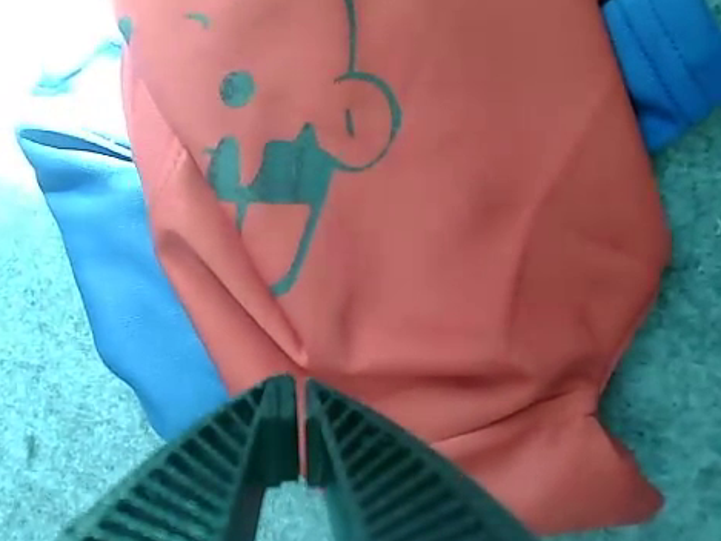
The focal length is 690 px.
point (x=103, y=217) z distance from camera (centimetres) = 22
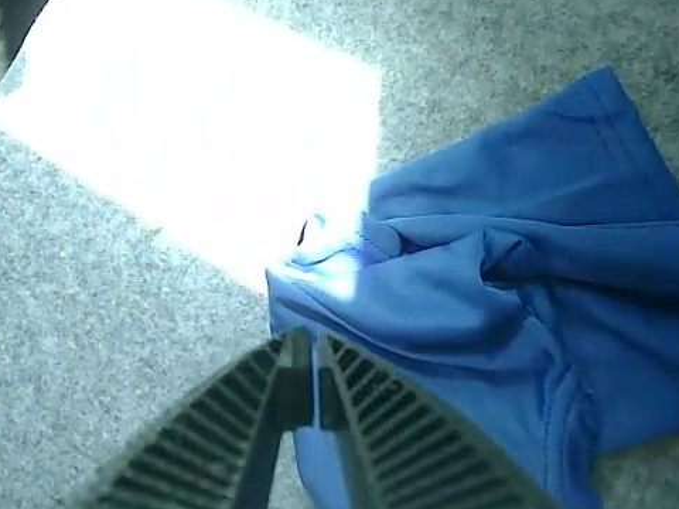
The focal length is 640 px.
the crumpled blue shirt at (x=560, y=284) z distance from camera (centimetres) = 28
